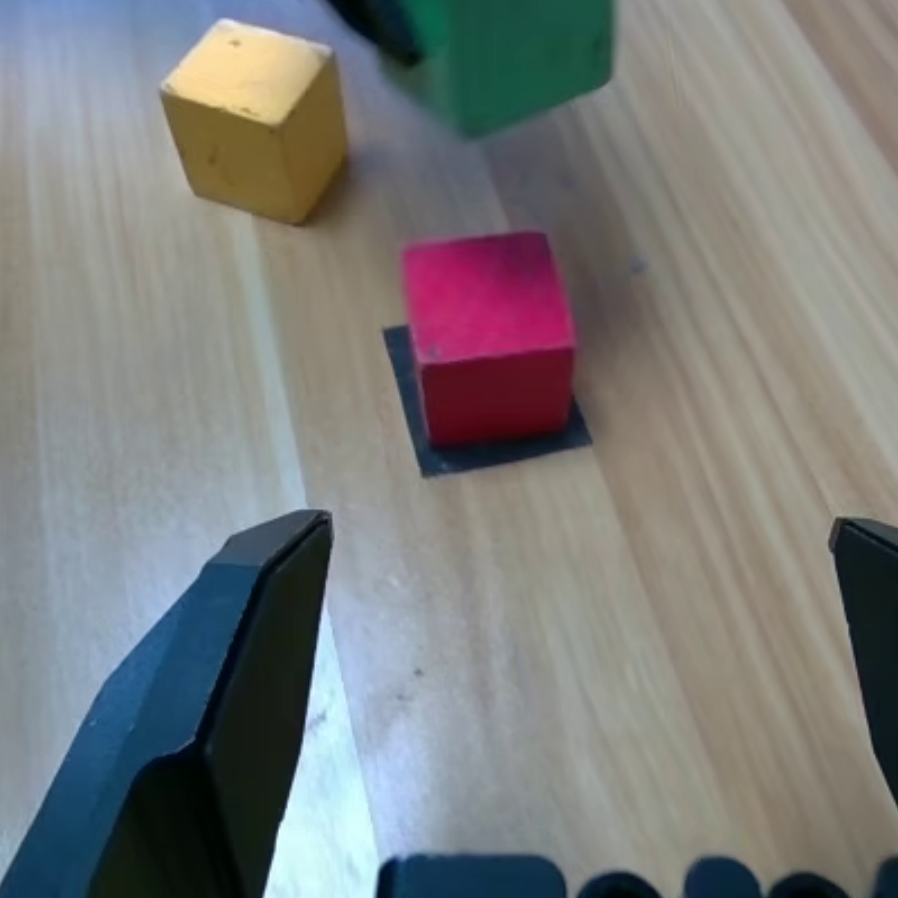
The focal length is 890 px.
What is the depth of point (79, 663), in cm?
21.7
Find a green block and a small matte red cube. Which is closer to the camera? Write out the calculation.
Green block: pixel (517, 37), depth ≈ 17.4 cm
Small matte red cube: pixel (492, 335), depth ≈ 21.9 cm
Depths: 17.4 < 21.9
Closer: green block
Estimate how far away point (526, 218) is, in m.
0.290
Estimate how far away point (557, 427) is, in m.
0.251
